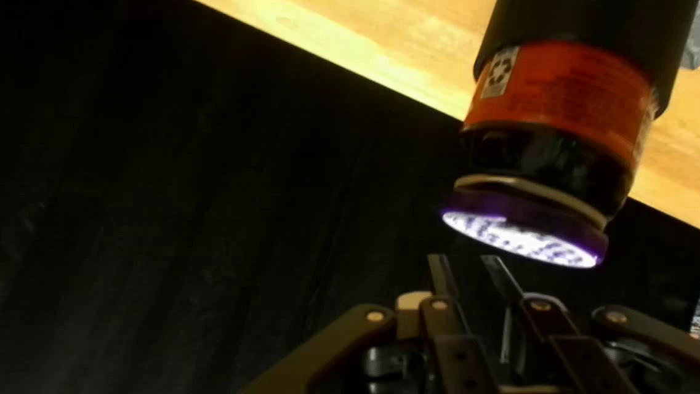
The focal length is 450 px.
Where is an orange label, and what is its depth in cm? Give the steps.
Position in the image: (561, 85)
Opposite edges: (480, 76), (654, 116)
Size in pixels = sqrt((654 - 480)^2 + (116 - 76)^2) = 179 px
Actual size: about 6.6 cm
Depth = focal length * actual size / size in pixels = 450 * 6.6 / 179 = 16.6 cm
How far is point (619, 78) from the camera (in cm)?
16.0
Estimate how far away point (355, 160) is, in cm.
65.9
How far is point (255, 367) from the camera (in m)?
0.628
